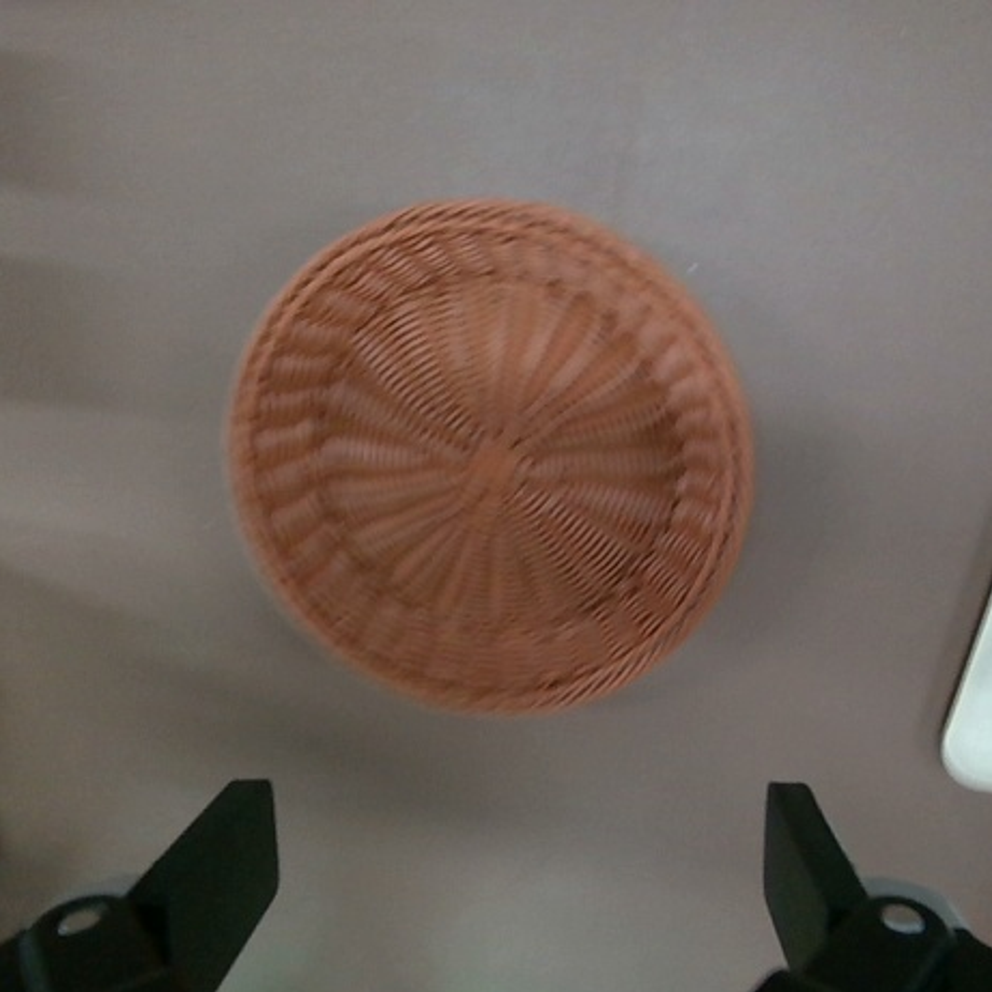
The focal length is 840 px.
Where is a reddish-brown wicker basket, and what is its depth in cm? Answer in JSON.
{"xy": [489, 429], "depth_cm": 49.7}
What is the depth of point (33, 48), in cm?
45.9
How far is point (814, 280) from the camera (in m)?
0.48
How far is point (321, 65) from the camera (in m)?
0.46
